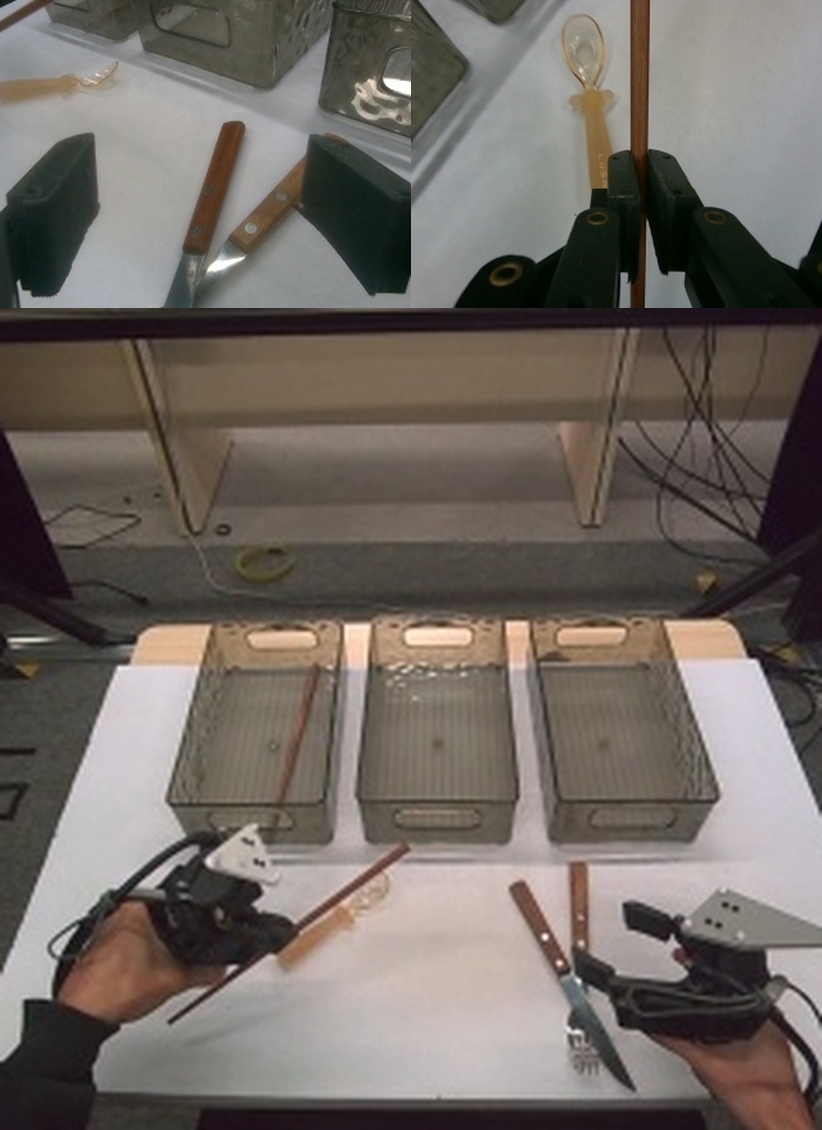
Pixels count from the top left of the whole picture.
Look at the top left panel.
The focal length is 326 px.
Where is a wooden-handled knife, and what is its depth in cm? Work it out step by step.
Pixel: (211, 199)
Edges: (194, 213), (217, 220)
Size in the image = sqrt((217 - 194)^2 + (220 - 213)^2) = 24 px
Real size ≈ 1.3 cm
Distance from the camera = focal length * real size / size in the image = 326 * 1.3 / 24 = 17.7 cm
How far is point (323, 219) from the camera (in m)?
0.090
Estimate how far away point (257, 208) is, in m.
0.176
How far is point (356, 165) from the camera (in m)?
0.078
